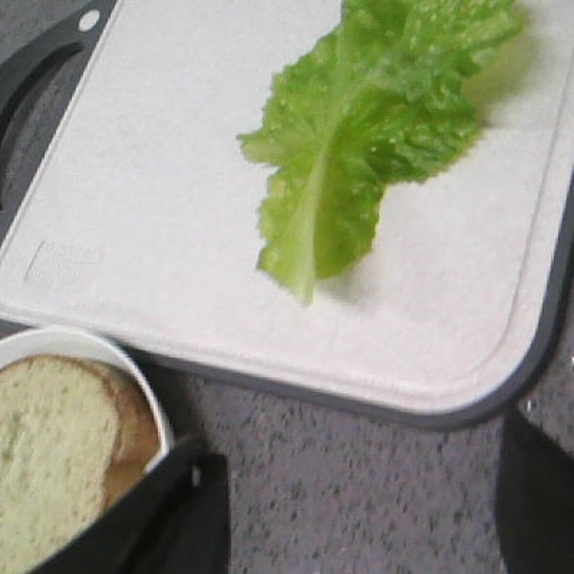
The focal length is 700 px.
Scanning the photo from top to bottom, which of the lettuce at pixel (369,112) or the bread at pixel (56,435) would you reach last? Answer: the bread
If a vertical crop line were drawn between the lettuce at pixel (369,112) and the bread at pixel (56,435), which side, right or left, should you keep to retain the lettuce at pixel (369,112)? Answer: right
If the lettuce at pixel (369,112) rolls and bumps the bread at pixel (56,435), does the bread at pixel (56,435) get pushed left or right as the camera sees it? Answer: left
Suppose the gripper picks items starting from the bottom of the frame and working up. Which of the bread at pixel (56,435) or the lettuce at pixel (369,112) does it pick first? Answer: the bread
